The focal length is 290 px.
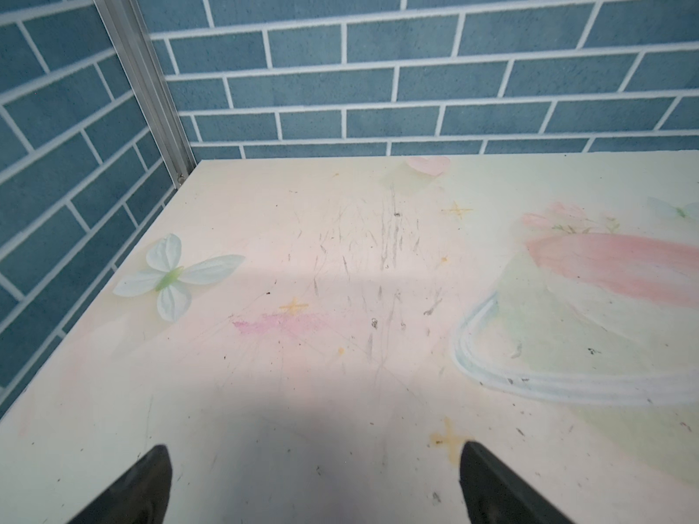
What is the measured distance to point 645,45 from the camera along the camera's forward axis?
363 millimetres

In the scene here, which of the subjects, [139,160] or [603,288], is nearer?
[603,288]

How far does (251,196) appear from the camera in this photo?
350mm

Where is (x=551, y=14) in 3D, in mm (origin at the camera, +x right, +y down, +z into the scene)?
(199, -231, 347)

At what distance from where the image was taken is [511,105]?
400 mm

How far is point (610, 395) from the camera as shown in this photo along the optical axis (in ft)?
0.629

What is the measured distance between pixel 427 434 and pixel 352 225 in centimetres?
19.2

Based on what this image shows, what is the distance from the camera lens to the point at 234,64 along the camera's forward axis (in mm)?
375

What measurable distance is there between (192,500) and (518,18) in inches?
18.95

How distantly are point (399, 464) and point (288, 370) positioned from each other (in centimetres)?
8.5

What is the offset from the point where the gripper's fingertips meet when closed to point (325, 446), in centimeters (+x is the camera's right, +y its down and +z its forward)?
(-0.2, 4.2, 7.4)

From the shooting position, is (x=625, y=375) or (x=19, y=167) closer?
(x=625, y=375)

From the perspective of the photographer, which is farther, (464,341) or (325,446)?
(464,341)

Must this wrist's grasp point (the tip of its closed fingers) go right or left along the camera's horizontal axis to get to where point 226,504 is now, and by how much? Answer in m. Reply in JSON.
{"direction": "left", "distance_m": 0.053}

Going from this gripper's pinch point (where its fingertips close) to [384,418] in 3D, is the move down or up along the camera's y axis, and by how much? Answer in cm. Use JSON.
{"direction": "down", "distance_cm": 3.1}

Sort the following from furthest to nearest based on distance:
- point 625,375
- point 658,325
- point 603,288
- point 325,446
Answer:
point 603,288 > point 658,325 > point 625,375 > point 325,446

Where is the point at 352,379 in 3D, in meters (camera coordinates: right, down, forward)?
(0.001, 0.074, 0.191)

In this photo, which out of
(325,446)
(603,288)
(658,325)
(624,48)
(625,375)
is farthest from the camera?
(624,48)

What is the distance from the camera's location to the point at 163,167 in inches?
16.05

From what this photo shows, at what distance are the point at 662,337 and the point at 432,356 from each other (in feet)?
0.496

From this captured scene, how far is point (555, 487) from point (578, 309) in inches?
4.89

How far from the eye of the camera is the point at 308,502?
0.144 metres

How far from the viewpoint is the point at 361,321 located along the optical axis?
0.733 feet

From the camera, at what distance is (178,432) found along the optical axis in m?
0.164

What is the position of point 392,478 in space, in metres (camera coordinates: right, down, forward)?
(0.022, 0.109, 0.154)

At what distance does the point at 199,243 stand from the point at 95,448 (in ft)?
0.609

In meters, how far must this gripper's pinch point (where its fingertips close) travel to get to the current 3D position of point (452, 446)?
0.111
